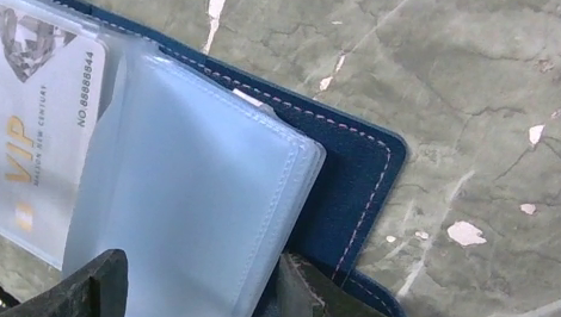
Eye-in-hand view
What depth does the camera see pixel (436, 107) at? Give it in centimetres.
Depth: 12.9 centimetres.
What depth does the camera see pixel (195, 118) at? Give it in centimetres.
Depth: 14.5 centimetres.
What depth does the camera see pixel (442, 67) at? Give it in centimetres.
Depth: 12.6 centimetres.
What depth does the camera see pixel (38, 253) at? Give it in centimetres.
Depth: 18.8 centimetres.
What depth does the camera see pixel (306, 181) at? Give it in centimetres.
Depth: 13.8 centimetres.
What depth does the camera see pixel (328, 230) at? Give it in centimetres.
Depth: 14.7 centimetres.
